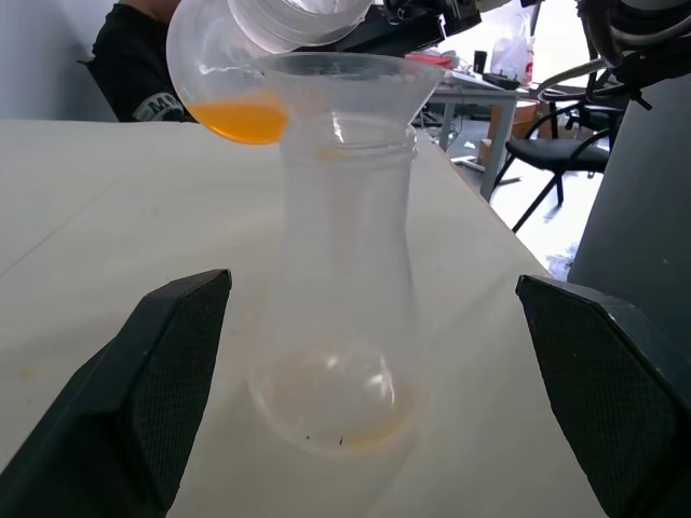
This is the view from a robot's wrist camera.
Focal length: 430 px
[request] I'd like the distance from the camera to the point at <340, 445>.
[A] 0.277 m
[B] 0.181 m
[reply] B
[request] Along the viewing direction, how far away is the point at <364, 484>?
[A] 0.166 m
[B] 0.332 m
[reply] A
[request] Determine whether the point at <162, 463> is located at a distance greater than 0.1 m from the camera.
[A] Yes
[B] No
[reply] B
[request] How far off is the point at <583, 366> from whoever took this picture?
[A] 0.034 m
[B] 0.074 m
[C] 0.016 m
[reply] B
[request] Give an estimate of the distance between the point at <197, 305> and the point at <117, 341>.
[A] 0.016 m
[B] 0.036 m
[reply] A
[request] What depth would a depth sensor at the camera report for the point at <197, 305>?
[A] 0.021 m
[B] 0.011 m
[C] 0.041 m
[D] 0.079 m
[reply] D
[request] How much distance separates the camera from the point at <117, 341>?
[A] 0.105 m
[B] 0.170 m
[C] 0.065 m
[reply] C
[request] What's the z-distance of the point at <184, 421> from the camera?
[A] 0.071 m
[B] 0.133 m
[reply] A
